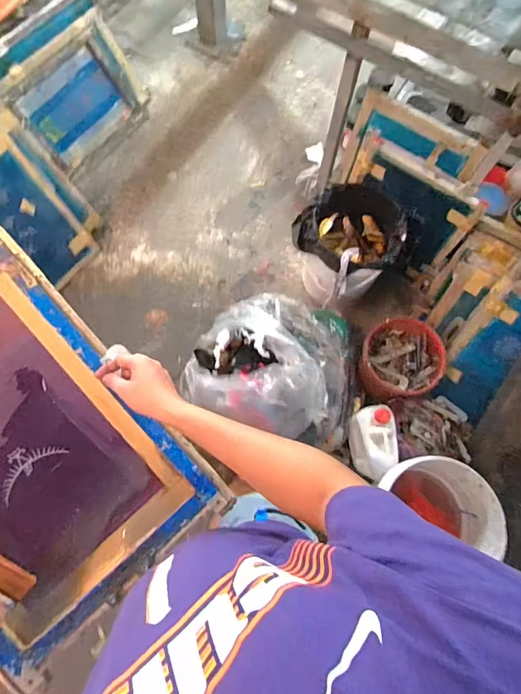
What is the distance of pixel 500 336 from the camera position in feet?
4.083

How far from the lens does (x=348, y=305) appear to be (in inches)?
56.76

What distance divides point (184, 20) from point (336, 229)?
1.418 m

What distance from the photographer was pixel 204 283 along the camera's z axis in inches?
64.61

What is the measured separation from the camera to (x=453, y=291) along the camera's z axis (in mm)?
1395

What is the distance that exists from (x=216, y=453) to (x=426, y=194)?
112.9cm

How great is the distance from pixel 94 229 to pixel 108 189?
203mm

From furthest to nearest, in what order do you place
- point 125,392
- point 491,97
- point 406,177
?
point 491,97 → point 406,177 → point 125,392

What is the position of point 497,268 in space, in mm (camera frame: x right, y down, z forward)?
(692, -230, 1264)

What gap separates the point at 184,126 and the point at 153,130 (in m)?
0.134

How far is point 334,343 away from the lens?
1404 mm

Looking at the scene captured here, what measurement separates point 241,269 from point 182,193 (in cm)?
43.4

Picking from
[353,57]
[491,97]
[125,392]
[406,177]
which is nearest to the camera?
[125,392]

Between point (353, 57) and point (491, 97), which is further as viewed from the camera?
point (491, 97)

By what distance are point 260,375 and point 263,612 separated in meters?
0.973

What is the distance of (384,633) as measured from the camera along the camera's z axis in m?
0.240

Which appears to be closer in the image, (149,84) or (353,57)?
(353,57)

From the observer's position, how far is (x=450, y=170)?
4.168 ft

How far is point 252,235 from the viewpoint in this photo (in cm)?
171.1

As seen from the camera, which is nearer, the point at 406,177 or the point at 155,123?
the point at 406,177

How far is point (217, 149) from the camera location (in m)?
1.842

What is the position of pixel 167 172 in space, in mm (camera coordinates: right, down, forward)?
(-385, -726, 1793)

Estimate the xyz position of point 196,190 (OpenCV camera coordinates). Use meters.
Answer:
(-0.263, -0.643, 1.776)
